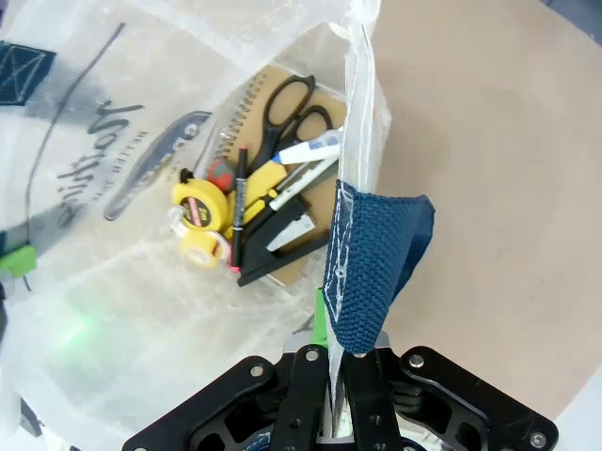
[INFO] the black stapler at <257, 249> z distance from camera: 13.8in.
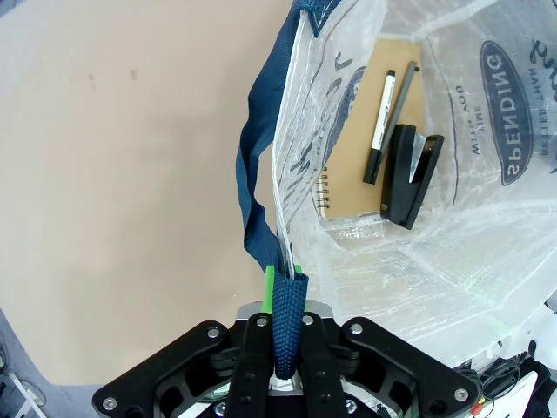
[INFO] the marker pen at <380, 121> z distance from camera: 13.7in.
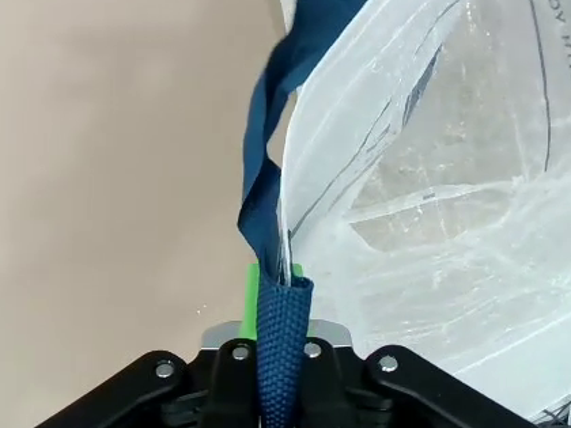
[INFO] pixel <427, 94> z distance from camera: 14.0in.
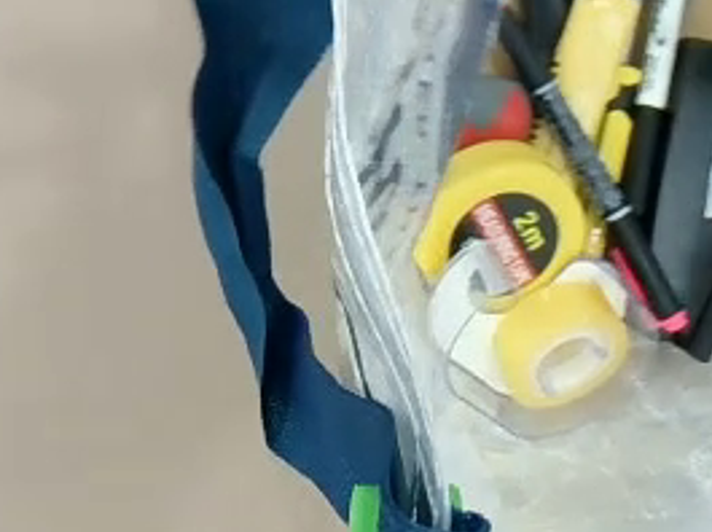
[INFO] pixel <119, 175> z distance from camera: 14.1in.
